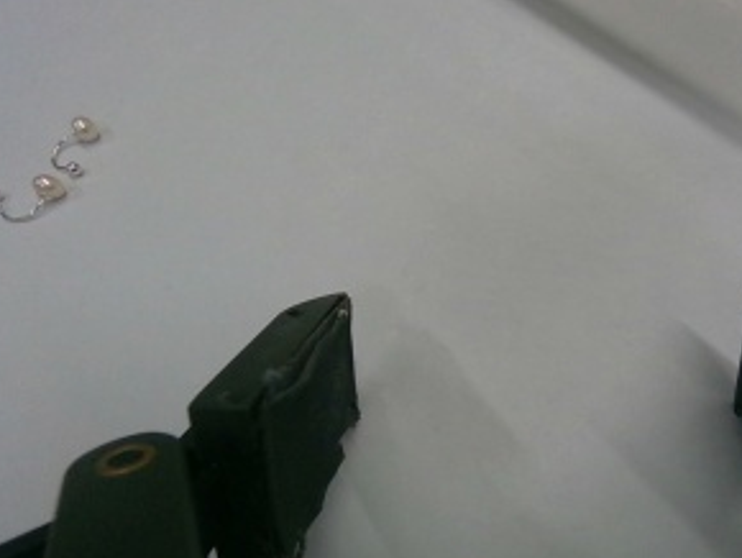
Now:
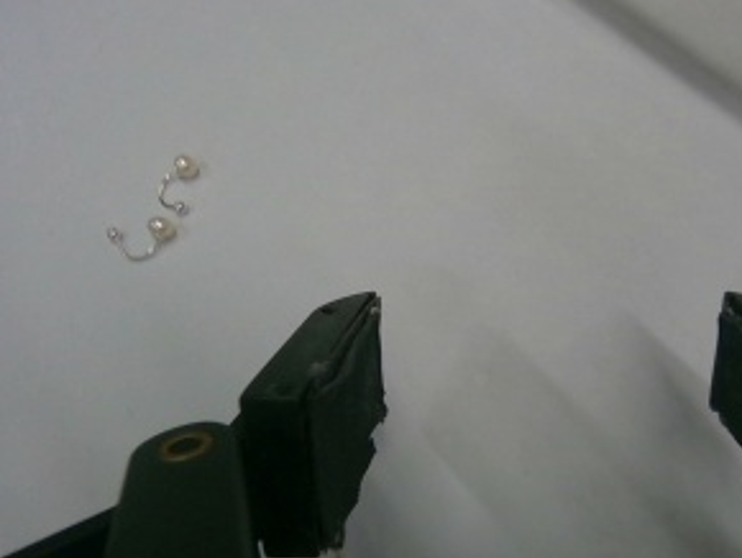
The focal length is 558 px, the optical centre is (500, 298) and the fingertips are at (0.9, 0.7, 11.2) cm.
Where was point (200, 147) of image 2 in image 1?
[103, 112]
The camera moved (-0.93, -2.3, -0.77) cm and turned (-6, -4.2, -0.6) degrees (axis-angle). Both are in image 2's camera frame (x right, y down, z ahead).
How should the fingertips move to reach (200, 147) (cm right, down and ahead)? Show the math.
Same point in image 1: (103, 112)
Lens distortion: small
With the camera's turn undone = (103, 112) rotated by (6, 4.2, 0.6) degrees = (149, 51)
Shift in y = 51 − 147 = -96 px
Pixels from centre = 51 − 298 = -247 px
Depth = (focal length × move down − pixels from centre × move ahead) ÷ shift = (558 × (-2.3) − (-247) × (-0.77)) ÷ (-96) = (-1283.4 − 190.19) ÷ (-96) = -1473.59 ÷ (-96) = 15.3 cm
Right of the camera = (x − centre x) × depth ÷ focal length = (200 − 500) × 15.3 ÷ 558 = -8.2 cm
Down from the camera = (y − centre y) × depth ÷ focal length = (147 − 298) × 15.3 ÷ 558 = -4.1 cm
Offset = (right, down, depth) − fingertips = (-8.2, -4.1, 15.3) − (0.9, 0.7, 11.2) = (-9.1, -4.8, 4.1) cm
Between the fingers? no
